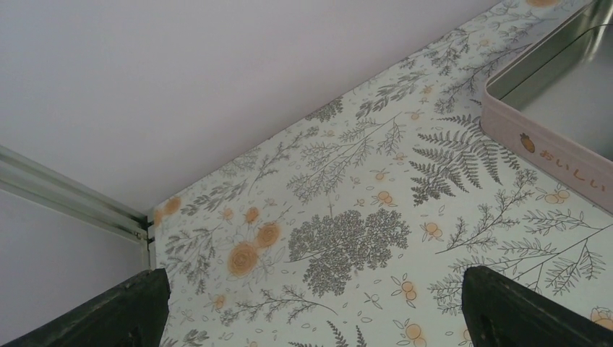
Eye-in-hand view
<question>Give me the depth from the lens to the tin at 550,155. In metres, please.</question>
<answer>0.267 m</answer>
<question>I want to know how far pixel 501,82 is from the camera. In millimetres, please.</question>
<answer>312 mm</answer>
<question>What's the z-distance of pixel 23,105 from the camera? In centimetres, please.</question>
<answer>32.1 cm</answer>
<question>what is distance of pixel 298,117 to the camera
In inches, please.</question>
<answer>18.0 in</answer>
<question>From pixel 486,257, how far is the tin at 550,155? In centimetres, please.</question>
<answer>10.3 cm</answer>
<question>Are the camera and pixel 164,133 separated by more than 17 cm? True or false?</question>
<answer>true</answer>
